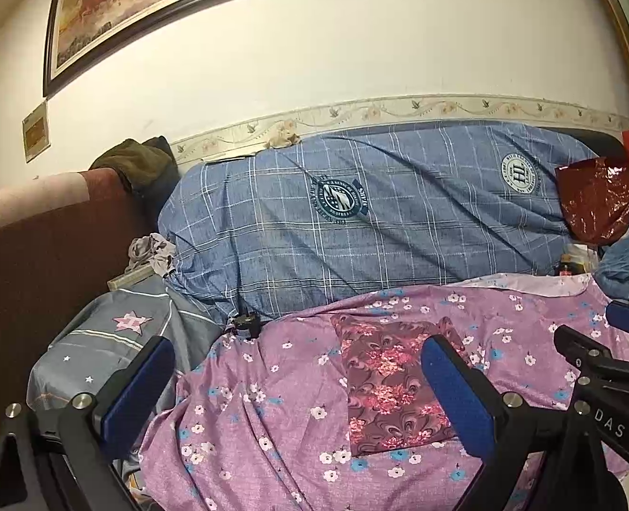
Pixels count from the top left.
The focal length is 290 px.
Is the spot at pixel [245, 199] less than 0.6 m from the camera? Write 1 for yes and 0 for no. 0
Does the camera see the spot at pixel [211, 488] from a shorter distance than the spot at pixel [198, 342]? Write 1 for yes and 0 for no. 1
How far from the camera would you say the spot at pixel [460, 400] is in m? roughly 0.077 m
Find which of the spot at pixel [426, 159] and the spot at pixel [91, 136] lies farther from the camera. the spot at pixel [91, 136]
Along the viewing direction, how far away is the spot at pixel [226, 315] in m? roughly 0.743 m
Determine the distance from the spot at pixel [245, 199] to the spot at pixel [198, 342]. Give it in m. roughly 0.394 m
need distance the spot at pixel [226, 315] to the spot at pixel [211, 488]
Give it in m. roughly 0.492 m
